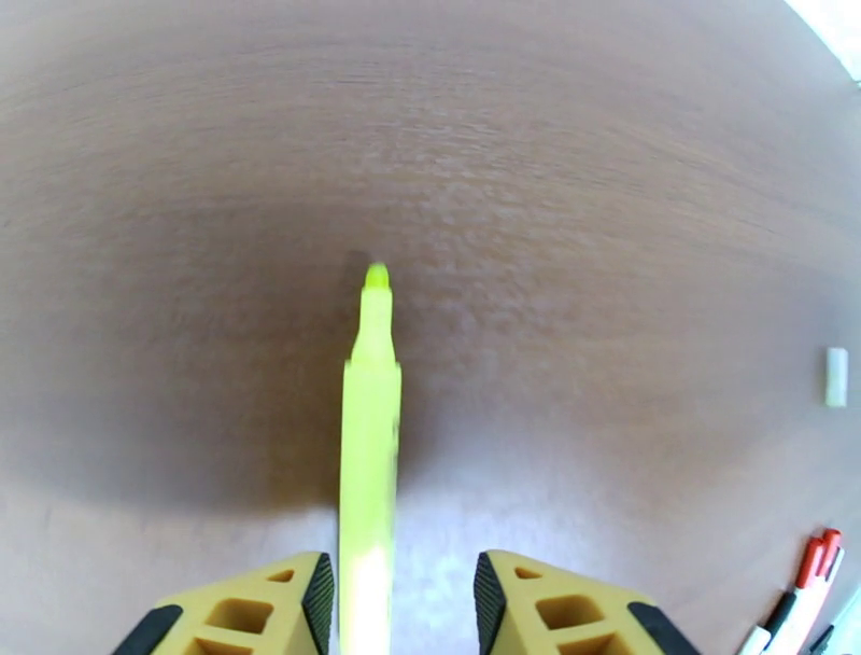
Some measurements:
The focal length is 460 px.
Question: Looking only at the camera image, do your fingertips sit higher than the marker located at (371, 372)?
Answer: No.

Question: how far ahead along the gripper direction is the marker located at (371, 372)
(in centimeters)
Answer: 3.7 centimeters in the pointing direction.

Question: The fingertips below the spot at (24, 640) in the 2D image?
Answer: No.

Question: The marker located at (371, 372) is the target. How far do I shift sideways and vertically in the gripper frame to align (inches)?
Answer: You'd move 0.4 inches left and 1.1 inches up.

